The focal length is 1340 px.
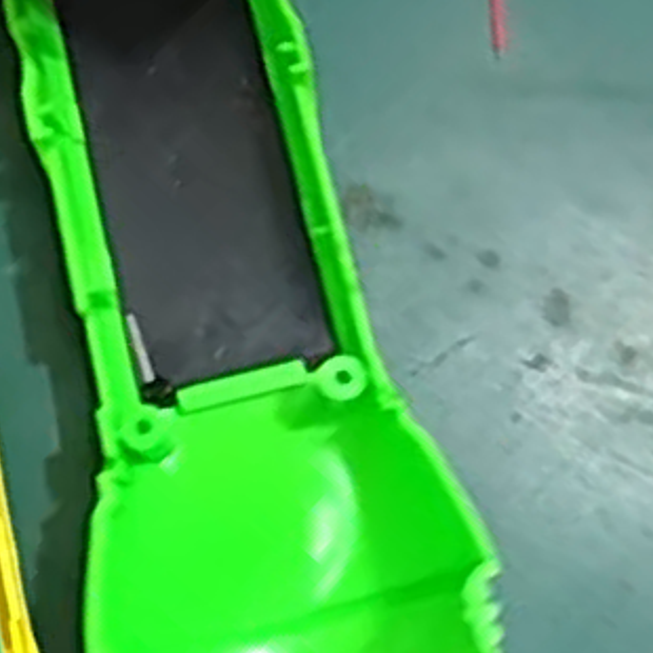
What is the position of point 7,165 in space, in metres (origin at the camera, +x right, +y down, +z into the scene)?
(-0.052, -0.026, 0.214)

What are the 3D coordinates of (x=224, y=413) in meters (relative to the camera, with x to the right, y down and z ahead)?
(-0.015, 0.013, 0.197)

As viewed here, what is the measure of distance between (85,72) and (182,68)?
16 mm

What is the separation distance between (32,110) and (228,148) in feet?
0.102

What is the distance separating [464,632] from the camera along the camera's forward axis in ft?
0.579

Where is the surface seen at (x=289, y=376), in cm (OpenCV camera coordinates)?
(-0.5, 0.7, 19.8)

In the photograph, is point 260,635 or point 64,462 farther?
point 64,462

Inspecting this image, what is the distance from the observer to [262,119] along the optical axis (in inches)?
8.19

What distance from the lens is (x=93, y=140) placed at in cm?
20.8

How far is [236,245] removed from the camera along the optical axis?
20.4cm

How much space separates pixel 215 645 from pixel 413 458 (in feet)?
0.119

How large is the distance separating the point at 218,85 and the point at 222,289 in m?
0.033

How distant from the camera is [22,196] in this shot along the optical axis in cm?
21.3

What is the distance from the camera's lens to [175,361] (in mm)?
199

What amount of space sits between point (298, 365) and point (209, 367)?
1.3 centimetres

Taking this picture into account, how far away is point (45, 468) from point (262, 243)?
0.156 ft

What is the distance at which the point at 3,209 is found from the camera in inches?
8.29

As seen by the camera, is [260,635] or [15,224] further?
[15,224]

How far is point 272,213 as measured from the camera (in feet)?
0.670

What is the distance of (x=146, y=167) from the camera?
20.7cm

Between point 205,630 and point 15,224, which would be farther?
point 15,224
